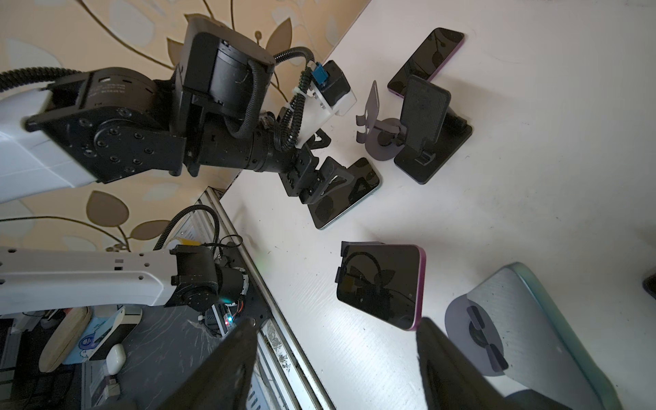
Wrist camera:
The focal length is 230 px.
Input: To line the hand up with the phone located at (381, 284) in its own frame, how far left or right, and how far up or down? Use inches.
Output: 1.9 inches to the right, 3.7 inches down
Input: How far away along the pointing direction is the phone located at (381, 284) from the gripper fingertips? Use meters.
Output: ~0.117 meters
